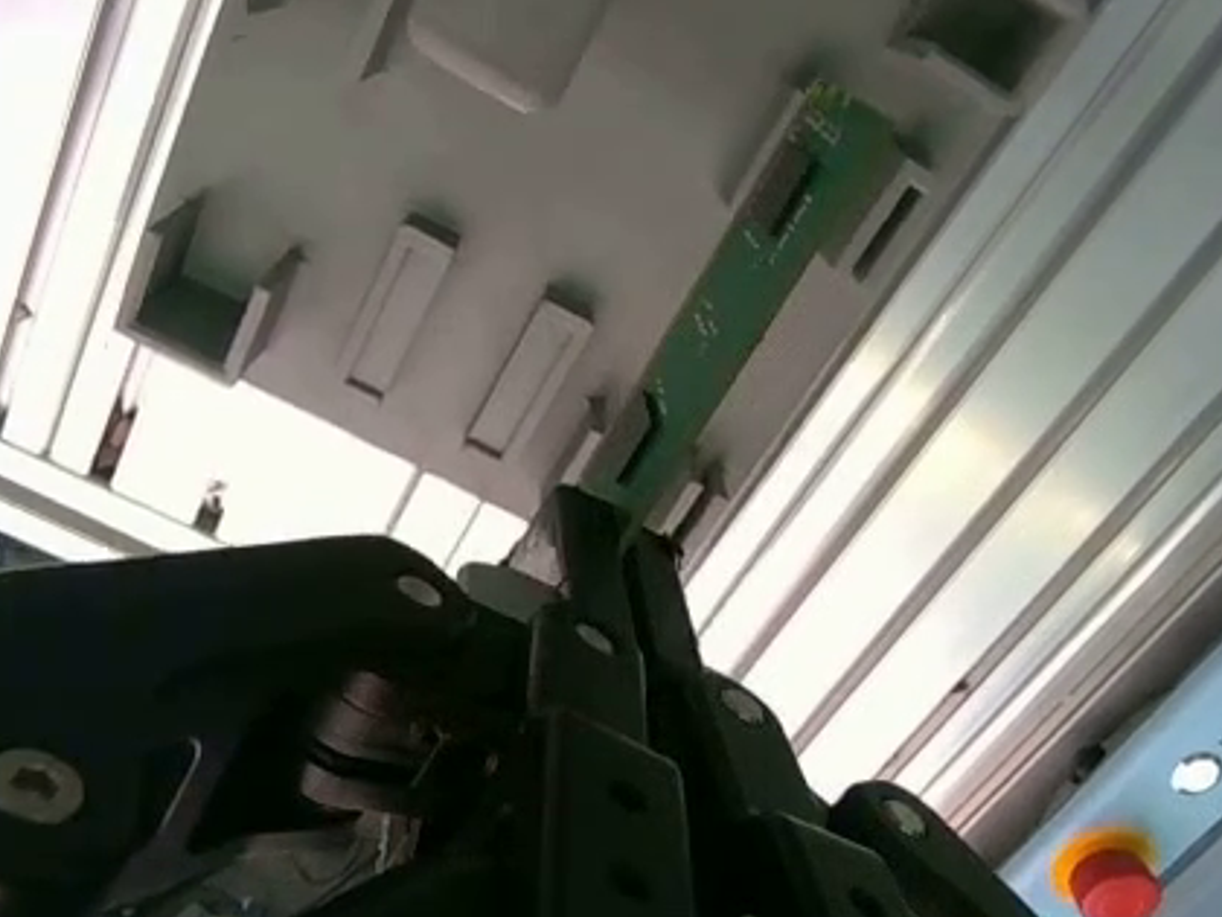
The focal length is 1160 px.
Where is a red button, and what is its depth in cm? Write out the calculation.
Position in the image: (1112, 886)
Edges: (1081, 907), (1152, 872)
Apparent size = sqrt((1152 - 1081)**2 + (907 - 872)**2) = 79 px
Physical size ~ 2.7 cm
Distance = focal length * physical size / apparent size = 1160 * 2.7 / 79 = 39.6 cm
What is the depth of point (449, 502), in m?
0.406
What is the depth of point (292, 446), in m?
0.398
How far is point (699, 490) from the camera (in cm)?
36.6
